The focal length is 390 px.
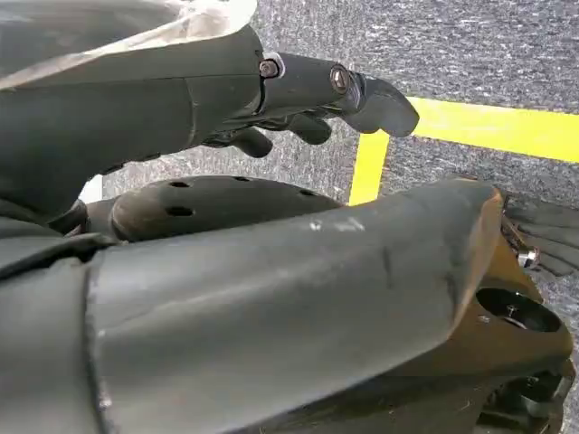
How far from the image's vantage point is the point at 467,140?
1.991 feet

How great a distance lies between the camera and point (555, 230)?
0.52 meters

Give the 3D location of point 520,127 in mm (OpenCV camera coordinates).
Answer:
(334, -130, 550)

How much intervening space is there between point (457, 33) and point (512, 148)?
0.664 ft

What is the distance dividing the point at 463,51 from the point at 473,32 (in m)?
0.03

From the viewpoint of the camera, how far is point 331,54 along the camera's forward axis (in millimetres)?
768

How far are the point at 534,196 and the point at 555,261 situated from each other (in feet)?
0.32

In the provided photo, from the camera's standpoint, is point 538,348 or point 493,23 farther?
point 493,23

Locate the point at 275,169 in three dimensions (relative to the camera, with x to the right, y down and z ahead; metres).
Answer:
(-0.031, -0.110, 0.917)

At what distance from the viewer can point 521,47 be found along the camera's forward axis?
539 mm

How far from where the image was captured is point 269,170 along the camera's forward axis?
93.3 cm

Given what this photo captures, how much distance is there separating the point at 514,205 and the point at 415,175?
0.17 m

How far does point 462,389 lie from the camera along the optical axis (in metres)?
0.15

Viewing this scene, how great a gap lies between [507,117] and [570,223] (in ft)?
0.58

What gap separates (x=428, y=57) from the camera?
2.091ft

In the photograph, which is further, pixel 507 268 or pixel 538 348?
pixel 507 268

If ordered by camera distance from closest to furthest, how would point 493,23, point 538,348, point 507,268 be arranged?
point 538,348 < point 507,268 < point 493,23

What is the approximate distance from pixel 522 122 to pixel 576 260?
0.677 ft

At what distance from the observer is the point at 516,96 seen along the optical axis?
21.73 inches

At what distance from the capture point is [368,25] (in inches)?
27.90

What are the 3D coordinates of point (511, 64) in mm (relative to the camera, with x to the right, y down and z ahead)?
(322, -221, 551)

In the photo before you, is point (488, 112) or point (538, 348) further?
point (488, 112)

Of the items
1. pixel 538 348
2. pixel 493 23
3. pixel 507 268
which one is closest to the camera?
pixel 538 348
